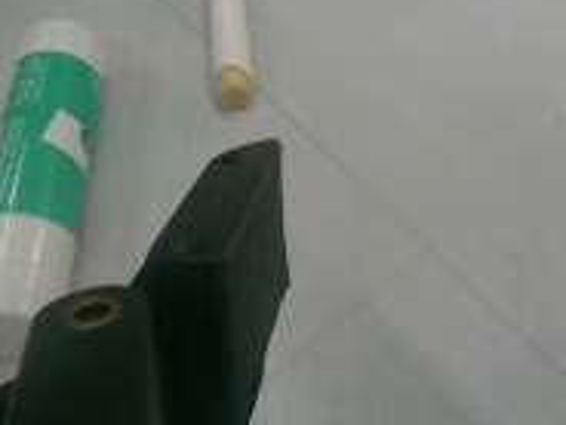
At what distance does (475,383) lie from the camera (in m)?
0.156

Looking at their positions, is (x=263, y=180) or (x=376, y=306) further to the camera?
(x=376, y=306)

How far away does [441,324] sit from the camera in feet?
0.539

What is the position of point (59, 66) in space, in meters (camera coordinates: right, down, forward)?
(-0.063, -0.042, 0.198)

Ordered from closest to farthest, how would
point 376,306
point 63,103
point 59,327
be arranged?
point 59,327 → point 376,306 → point 63,103

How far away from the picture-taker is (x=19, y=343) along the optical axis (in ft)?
0.552

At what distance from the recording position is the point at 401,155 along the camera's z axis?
7.63 inches

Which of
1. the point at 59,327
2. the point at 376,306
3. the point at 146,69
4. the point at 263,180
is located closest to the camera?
the point at 59,327

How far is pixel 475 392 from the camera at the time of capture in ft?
0.507

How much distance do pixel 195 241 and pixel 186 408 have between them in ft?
0.062

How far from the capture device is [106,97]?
22.2 cm

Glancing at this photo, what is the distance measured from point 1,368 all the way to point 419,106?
13.3cm

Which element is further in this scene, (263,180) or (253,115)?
(253,115)

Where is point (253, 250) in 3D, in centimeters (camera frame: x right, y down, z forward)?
(-0.3, 0.5, 8.6)

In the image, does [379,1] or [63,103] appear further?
[379,1]

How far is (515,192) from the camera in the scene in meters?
0.182

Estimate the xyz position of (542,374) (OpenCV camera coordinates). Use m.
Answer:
(0.061, 0.038, 0.154)

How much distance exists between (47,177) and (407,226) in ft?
0.306

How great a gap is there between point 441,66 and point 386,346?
0.317 ft

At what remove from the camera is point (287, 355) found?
0.546ft

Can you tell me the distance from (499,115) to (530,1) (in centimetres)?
5.6

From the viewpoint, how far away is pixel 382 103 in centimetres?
20.6

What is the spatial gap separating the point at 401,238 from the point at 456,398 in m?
0.044
